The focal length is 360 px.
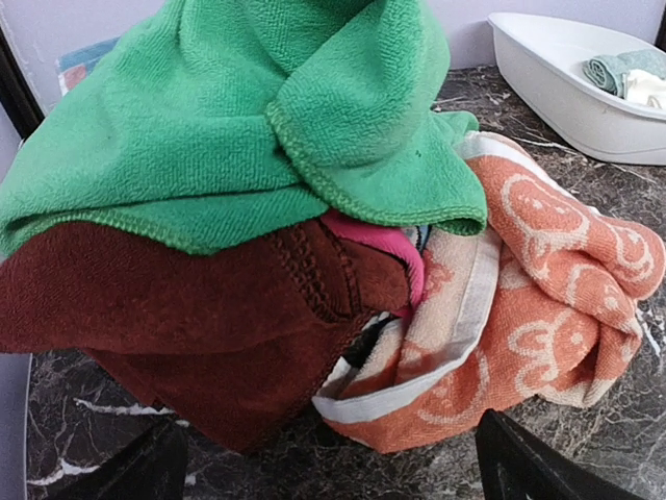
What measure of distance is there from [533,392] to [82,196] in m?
0.20

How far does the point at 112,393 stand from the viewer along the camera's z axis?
185 millimetres

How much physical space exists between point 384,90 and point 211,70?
60mm

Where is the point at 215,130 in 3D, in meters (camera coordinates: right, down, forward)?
(-0.030, -0.033, 0.092)

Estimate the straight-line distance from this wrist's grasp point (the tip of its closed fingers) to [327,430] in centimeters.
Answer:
8.1

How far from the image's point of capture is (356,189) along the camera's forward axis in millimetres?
124

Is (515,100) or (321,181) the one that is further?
(515,100)

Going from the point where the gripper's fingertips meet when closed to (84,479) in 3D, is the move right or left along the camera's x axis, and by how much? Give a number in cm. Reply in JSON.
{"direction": "left", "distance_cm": 5.4}

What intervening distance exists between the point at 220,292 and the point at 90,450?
158mm

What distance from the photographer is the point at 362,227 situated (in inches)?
5.90

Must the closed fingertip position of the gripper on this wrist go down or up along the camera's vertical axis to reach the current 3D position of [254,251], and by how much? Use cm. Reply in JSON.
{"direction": "up", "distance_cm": 5.4}

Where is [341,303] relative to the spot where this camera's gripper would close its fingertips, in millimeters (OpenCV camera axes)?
(4, -34, 42)

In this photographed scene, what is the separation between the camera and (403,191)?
5.61 inches

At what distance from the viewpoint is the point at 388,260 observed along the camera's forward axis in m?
0.15

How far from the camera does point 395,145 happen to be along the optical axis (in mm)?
111

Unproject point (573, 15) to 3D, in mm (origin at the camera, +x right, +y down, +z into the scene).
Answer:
(424, -401, 409)

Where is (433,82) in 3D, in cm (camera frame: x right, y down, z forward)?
(3.8, -5.9, 11.2)

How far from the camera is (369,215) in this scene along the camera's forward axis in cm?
12.8

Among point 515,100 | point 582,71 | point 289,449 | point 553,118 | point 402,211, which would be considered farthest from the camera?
point 582,71

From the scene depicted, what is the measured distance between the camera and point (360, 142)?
0.320 ft

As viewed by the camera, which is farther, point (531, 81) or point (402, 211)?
point (531, 81)

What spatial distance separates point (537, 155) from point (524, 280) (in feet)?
0.60

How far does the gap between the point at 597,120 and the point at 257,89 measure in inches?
11.68

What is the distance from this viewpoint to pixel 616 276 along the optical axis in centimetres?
15.9

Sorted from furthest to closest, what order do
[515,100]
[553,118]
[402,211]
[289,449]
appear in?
[515,100], [553,118], [289,449], [402,211]

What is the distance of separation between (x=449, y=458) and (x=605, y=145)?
0.994 ft

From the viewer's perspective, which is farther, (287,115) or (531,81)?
(531,81)
